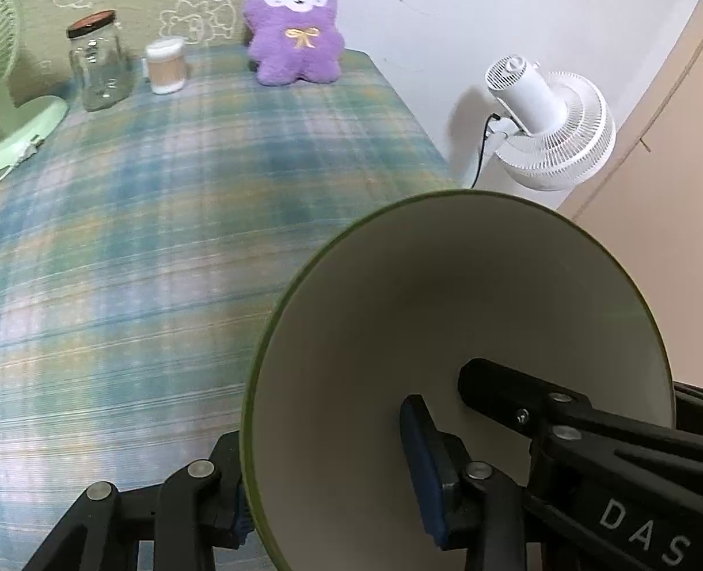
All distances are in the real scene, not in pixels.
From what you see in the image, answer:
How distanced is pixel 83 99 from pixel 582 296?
581 millimetres

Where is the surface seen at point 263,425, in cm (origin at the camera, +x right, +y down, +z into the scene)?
(-1.9, 3.0, 7.1)

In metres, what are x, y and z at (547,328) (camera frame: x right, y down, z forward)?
(0.072, 0.015, 0.115)

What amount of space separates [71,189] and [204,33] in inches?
13.84

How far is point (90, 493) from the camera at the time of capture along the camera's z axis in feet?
0.181

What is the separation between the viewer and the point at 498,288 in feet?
0.380

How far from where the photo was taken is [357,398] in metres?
0.108

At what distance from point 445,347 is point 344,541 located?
7.4 centimetres

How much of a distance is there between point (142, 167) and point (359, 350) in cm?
34.1

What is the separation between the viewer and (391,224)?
94mm

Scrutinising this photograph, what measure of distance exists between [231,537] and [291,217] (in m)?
0.278

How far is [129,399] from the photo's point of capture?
204 millimetres

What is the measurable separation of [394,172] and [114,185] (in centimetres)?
29.9

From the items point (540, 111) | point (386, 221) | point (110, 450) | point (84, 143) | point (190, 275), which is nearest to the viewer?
point (386, 221)

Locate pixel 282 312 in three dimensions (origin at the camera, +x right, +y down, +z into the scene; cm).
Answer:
(-1.5, 0.6, 7.7)

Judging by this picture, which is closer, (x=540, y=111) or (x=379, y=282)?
(x=379, y=282)

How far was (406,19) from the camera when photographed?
1.679ft

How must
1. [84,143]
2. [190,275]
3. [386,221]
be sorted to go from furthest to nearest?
[84,143] → [190,275] → [386,221]

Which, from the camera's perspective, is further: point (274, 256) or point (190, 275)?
point (274, 256)

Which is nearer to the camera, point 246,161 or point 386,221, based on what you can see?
point 386,221

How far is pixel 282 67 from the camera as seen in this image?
16.01 inches

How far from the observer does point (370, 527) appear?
90mm

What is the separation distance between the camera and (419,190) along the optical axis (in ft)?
1.177
